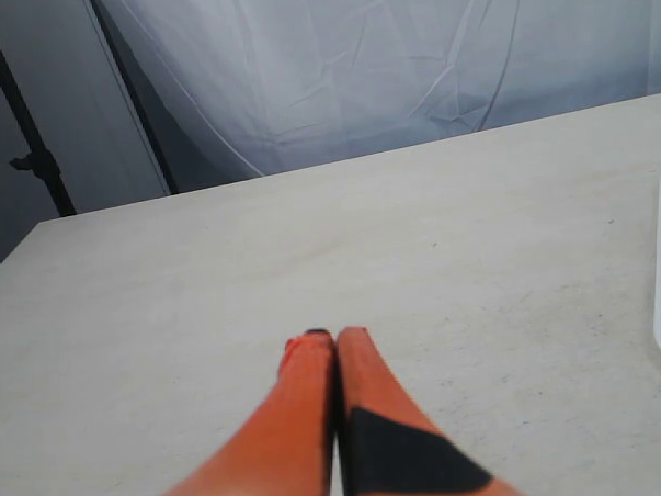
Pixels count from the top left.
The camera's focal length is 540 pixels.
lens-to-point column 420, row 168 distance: 25.8 inches
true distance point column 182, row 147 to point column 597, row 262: 24.8 inches
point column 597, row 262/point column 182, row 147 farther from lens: Point column 182, row 147
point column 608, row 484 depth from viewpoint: 11.4 inches
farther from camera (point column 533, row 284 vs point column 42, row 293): Point column 42, row 293
